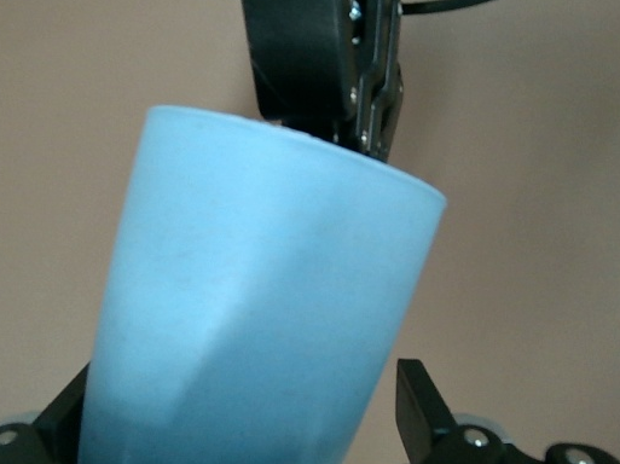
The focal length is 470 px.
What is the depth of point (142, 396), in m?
0.112
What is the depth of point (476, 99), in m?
0.422
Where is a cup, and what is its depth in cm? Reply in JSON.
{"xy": [272, 247], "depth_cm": 10.8}
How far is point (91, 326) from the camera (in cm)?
42.7
